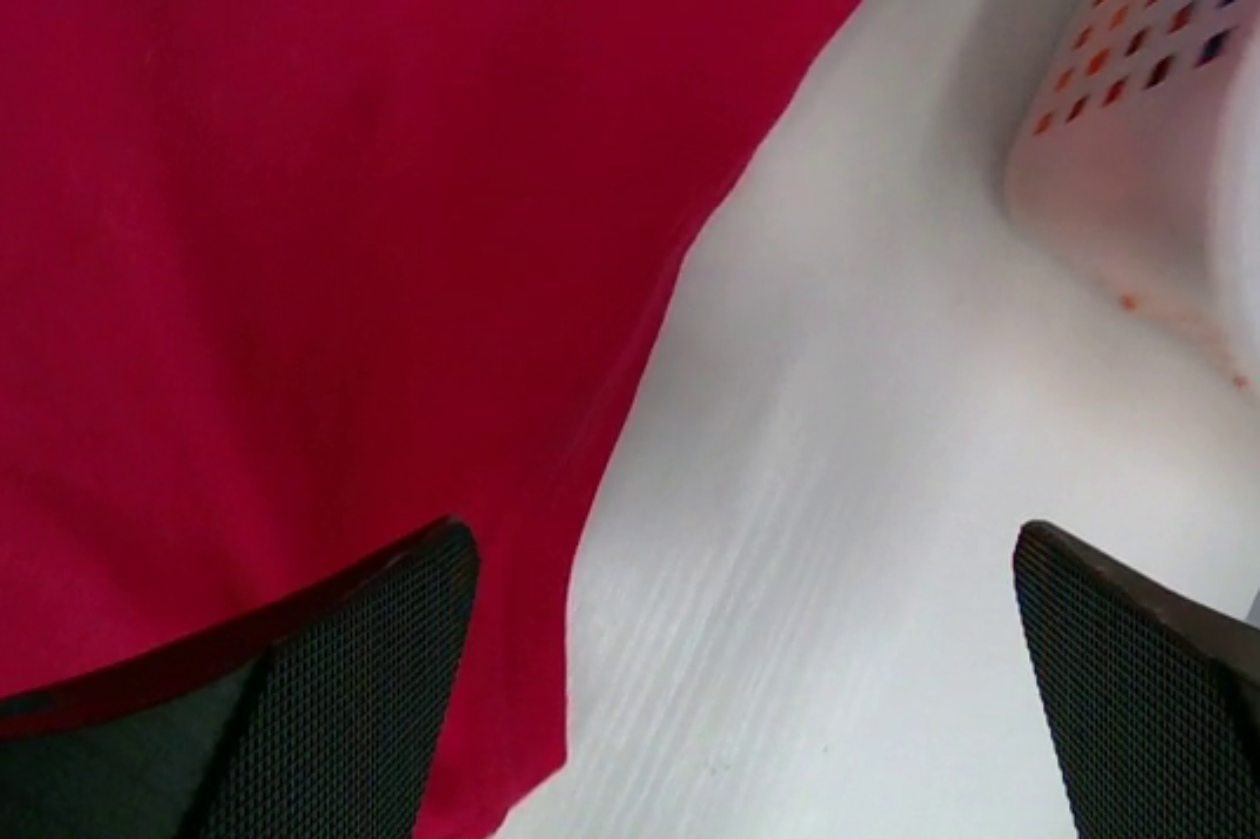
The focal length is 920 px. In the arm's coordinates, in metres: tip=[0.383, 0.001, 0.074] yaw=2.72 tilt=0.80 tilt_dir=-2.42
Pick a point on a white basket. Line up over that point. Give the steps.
White basket: at (1162, 151)
Going straight down, the gripper lands at: (638, 473)
Error right in the image ≈ 0.073 m
Error up in the image ≈ 0.065 m
Image right, in the arm's axes = (cos(yaw), sin(yaw)) = (cos(2.72), sin(2.72)) = (-0.912, 0.409)
Image up, in the arm's axes = (-sin(yaw), cos(yaw)) = (-0.409, -0.912)
Move = error right × image right + error up × image up = 0.073 × (-0.912, 0.409) + 0.065 × (-0.409, -0.912) = (-0.093, -0.029) m
Target = tip + move = (0.383, 0.001) + (-0.093, -0.029) = (0.290, -0.028) m
Length of the move = √((-0.093)² + (-0.029)²) = 0.097 m
Lined up before moving (within 0.02 m)? 0.097 ≥ 0.02, so no
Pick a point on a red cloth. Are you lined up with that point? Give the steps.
Red cloth: at (372, 144)
Going straight down, the gripper lands at: (638, 473)
Error right in the image ≈ -0.050 m
Error up in the image ≈ 0.066 m
Image right, in the arm's axes = (cos(yaw), sin(yaw)) = (cos(2.72), sin(2.72)) = (-0.912, 0.409)
Image up, in the arm's axes = (-sin(yaw), cos(yaw)) = (-0.409, -0.912)
Move = error right × image right + error up × image up = -0.050 × (-0.912, 0.409) + 0.066 × (-0.409, -0.912) = (0.019, -0.081) m
Target = tip + move = (0.383, 0.001) + (0.019, -0.081) = (0.402, -0.080) m
Length of the move = √(0.019² + (-0.081)²) = 0.083 m
Lined up (within 0.02 m)? 0.083 ≥ 0.02, so no
